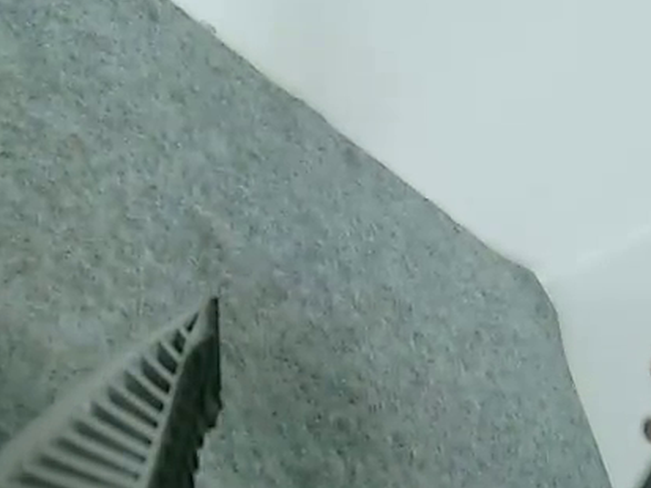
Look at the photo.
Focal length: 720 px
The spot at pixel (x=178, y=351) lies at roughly 10.9 cm from the camera.
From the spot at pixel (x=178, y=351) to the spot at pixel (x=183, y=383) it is 0.6 cm.
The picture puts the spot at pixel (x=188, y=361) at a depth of 10.9 cm.
